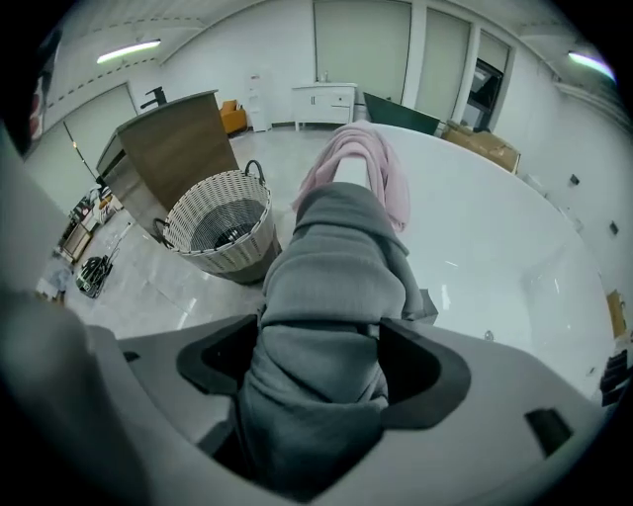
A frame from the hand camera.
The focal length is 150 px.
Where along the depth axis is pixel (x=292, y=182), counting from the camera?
121.7 cm, roughly.
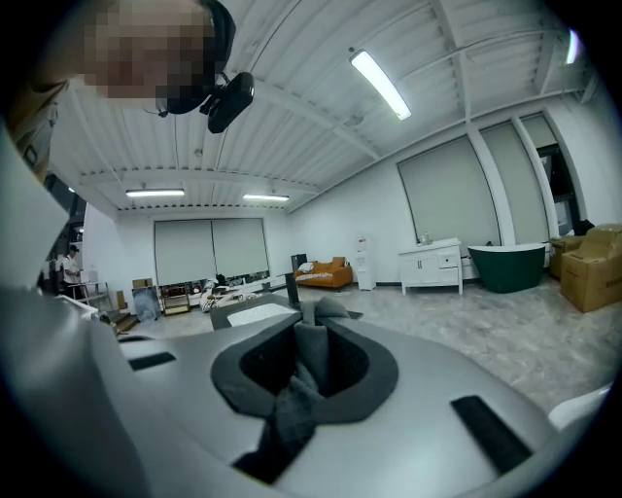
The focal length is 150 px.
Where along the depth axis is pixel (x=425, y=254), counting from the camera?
198.4 cm, roughly.
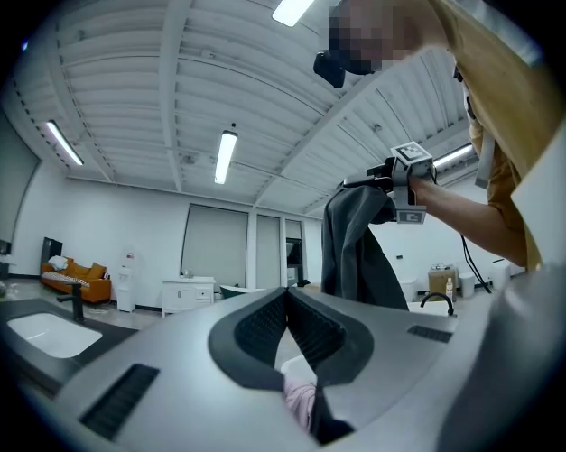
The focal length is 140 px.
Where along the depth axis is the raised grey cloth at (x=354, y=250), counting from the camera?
17.6 cm, roughly.
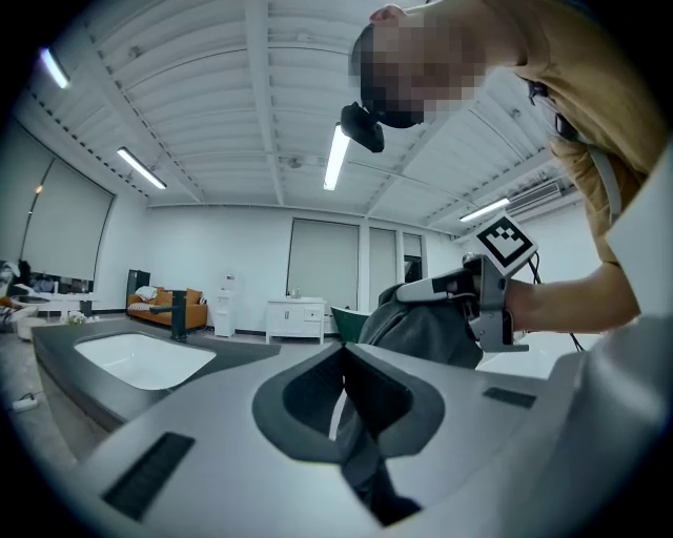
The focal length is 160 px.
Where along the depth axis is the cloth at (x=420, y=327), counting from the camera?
17.0 cm, roughly.
